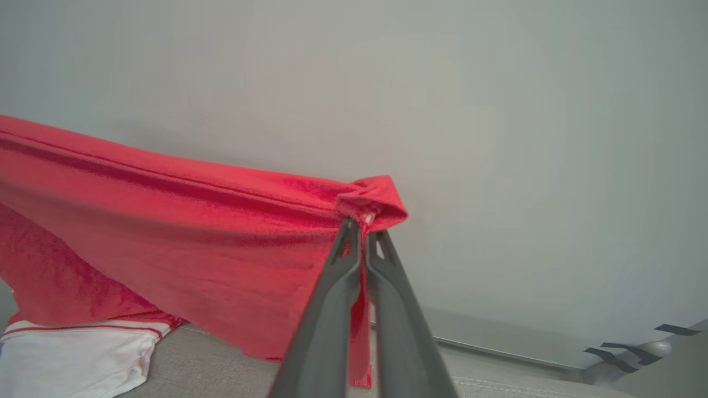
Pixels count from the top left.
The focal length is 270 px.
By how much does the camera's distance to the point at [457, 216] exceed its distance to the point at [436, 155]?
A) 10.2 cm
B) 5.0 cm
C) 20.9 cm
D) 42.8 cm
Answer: B)
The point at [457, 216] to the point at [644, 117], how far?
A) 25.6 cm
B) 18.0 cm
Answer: B)
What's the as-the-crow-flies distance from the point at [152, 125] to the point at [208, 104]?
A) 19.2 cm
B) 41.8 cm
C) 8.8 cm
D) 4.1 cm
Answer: C)
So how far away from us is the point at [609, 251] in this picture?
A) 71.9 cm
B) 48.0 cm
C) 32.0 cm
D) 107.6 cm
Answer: C)
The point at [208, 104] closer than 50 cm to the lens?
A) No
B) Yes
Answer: B)
